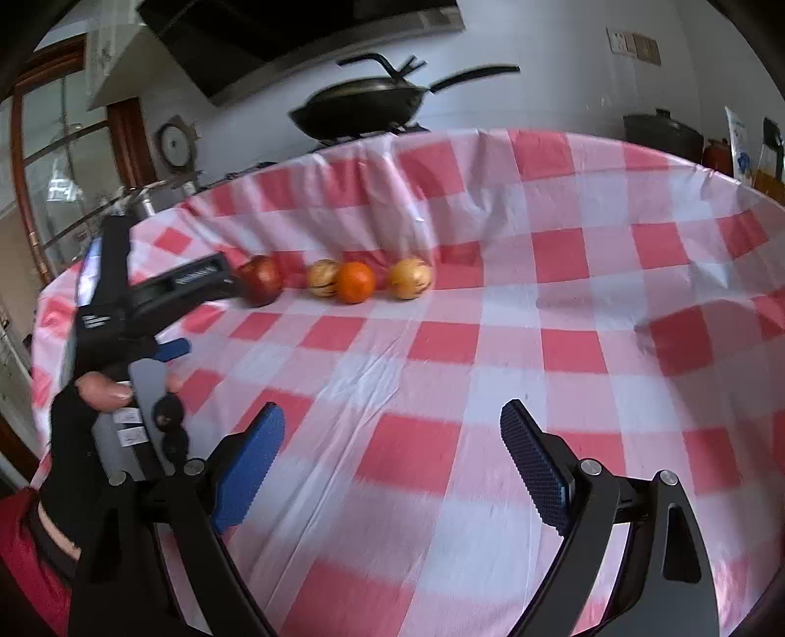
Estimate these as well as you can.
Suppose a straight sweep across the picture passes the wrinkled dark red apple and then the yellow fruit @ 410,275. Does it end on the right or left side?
right
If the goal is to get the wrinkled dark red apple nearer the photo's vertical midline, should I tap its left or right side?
left
